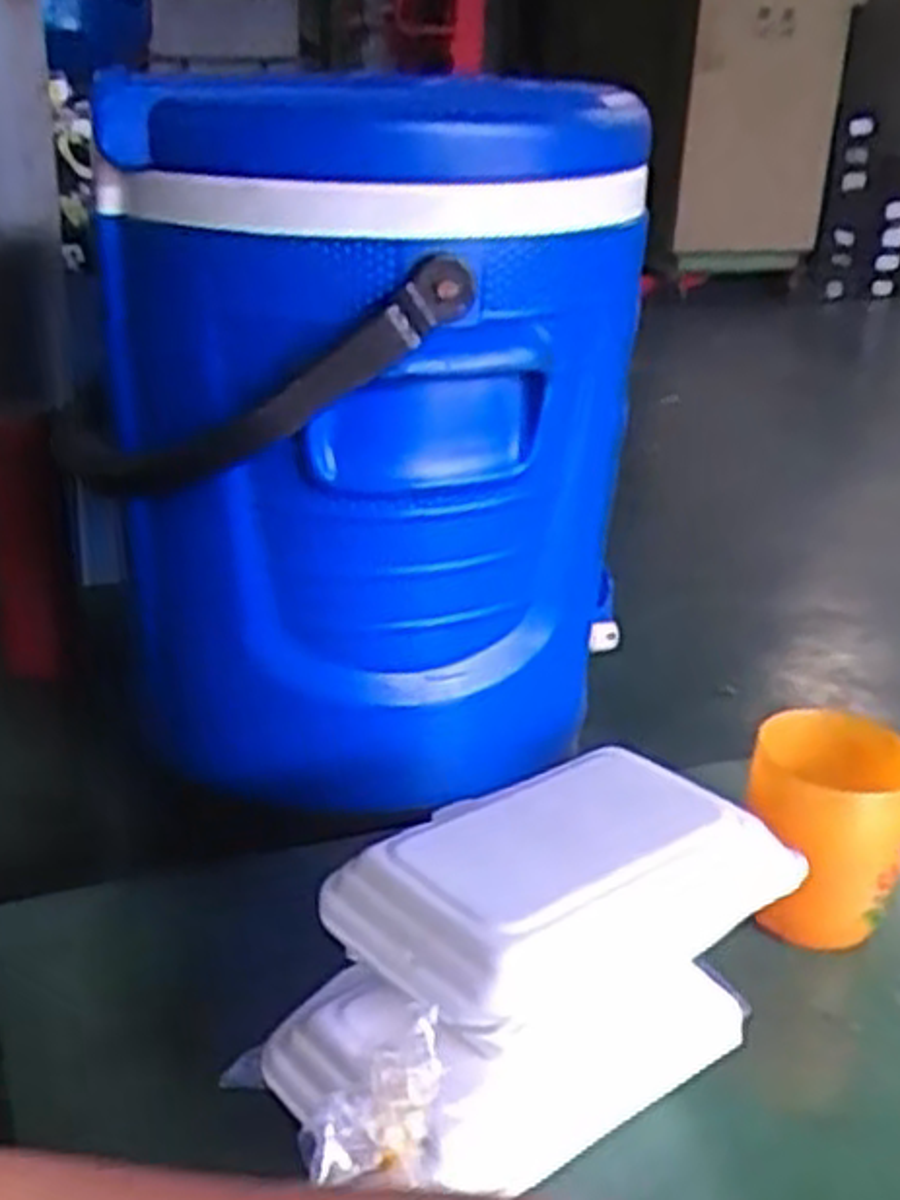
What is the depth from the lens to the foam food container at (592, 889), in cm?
51.7
